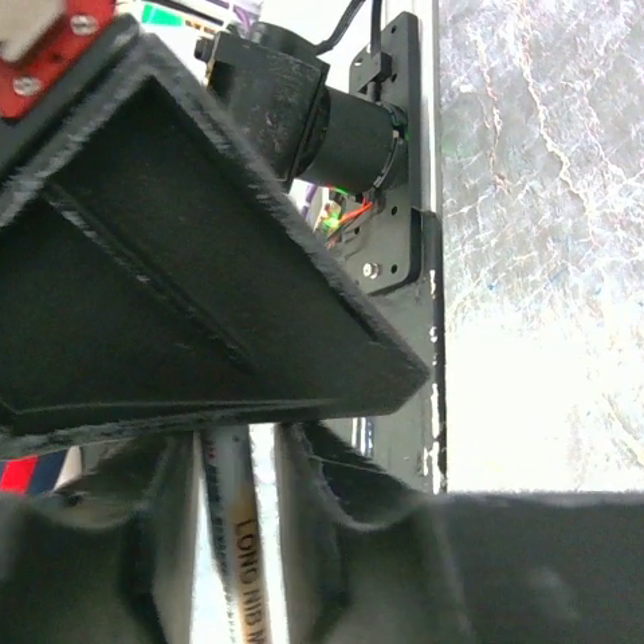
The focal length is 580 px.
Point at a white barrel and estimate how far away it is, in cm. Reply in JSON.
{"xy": [235, 530], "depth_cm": 12.9}
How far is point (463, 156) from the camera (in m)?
0.342
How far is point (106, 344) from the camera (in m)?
0.096
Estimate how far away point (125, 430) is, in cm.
9.9
